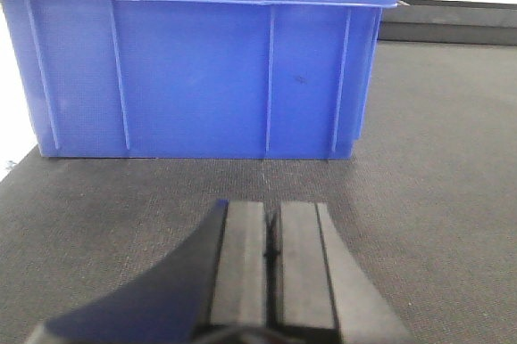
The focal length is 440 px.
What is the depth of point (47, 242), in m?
0.32
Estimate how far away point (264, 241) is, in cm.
9.5
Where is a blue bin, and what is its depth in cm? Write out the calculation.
Pixel: (195, 60)
Opposite edges: (15, 54), (374, 56)
Size in pixels = sqrt((374 - 15)^2 + (56 - 54)^2) = 359 px
Real size ≈ 31.3 cm
Depth = focal length * real size / size in pixels = 440 * 31.3 / 359 = 38.4 cm
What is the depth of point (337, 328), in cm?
7.1
